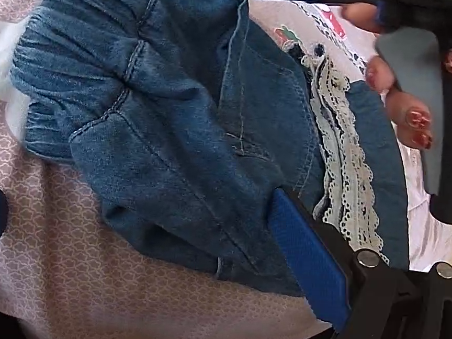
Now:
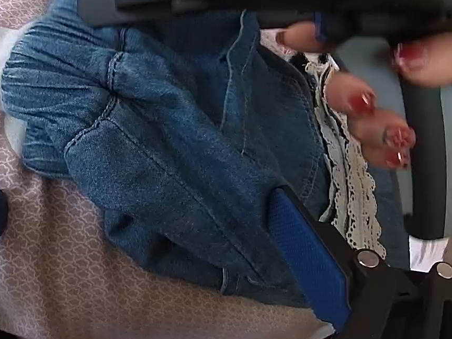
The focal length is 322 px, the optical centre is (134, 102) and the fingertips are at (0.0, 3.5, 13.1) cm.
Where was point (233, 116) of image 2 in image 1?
[229, 102]
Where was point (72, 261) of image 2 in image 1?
[70, 244]
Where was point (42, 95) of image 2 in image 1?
[54, 79]
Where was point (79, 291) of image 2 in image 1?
[76, 273]
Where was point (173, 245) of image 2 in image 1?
[170, 234]
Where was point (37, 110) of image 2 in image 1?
[48, 93]
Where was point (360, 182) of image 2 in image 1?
[356, 172]
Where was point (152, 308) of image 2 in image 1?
[148, 292]
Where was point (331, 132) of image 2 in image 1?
[327, 123]
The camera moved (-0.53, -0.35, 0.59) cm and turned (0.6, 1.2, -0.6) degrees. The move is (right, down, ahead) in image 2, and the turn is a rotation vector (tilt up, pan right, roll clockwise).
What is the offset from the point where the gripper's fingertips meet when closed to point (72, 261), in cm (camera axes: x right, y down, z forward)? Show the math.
Match in image 1: (70, 244)
Lens distortion: too large to triangulate
Depth by eye ≈ 11.8 cm
Right of the camera ≈ -2.5 cm
Down from the camera ≈ 6.5 cm
From the fingertips = (right, down, depth) - fingertips = (-2.5, 6.5, 11.8) - (0.0, 3.5, 13.1) = (-2.5, 3.0, -1.3) cm
Would closing now pinch that exact spot? no
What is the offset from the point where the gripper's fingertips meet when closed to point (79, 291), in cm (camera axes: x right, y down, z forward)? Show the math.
Match in image 1: (76, 273)
Lens distortion: too large to triangulate
Depth by eye ≈ 11.4 cm
Right of the camera ≈ -2.3 cm
Down from the camera ≈ 7.7 cm
From the fingertips = (right, down, depth) - fingertips = (-2.3, 7.7, 11.4) - (0.0, 3.5, 13.1) = (-2.3, 4.2, -1.7) cm
Would closing now pinch that exact spot? no
